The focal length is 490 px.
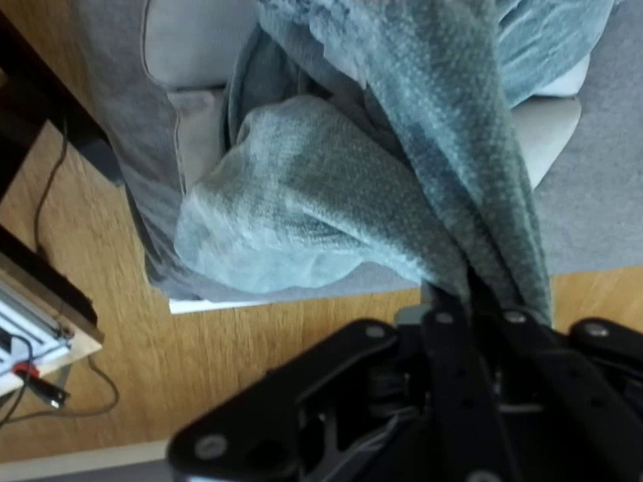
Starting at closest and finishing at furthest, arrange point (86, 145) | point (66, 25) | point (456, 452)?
point (456, 452), point (66, 25), point (86, 145)

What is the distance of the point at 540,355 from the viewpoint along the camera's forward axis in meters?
0.10

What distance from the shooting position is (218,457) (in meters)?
0.08

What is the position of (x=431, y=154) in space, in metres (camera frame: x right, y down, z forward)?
(0.035, -0.027, 0.152)

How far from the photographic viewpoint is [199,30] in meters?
0.64

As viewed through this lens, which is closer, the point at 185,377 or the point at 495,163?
the point at 495,163

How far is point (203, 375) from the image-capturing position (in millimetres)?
2101

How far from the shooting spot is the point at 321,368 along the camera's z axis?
0.347 ft

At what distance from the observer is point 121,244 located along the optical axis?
1648 mm

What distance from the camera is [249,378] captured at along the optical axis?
2163 millimetres

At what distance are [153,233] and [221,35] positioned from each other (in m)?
0.59

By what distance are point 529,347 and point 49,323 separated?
0.89 metres

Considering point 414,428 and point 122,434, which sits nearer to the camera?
point 414,428

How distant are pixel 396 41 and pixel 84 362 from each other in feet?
6.85

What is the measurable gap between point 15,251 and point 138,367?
1.29m

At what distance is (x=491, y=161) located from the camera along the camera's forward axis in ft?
0.48

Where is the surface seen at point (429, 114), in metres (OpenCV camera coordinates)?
(0.033, -0.038, 0.146)
